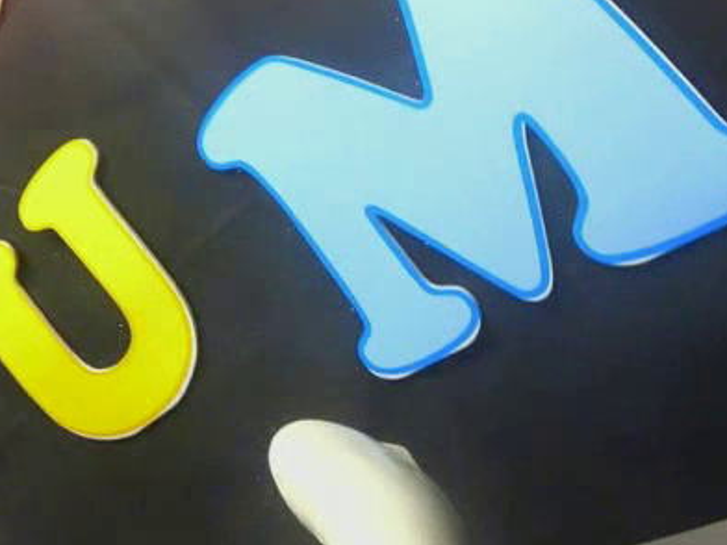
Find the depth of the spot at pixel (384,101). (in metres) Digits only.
0.429
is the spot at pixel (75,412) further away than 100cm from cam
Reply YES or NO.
NO
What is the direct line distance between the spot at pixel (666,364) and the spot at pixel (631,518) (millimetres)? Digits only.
161
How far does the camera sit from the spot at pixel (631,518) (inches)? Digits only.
17.1
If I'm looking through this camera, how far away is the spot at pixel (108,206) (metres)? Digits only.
0.545
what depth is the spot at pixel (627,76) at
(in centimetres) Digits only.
36.0
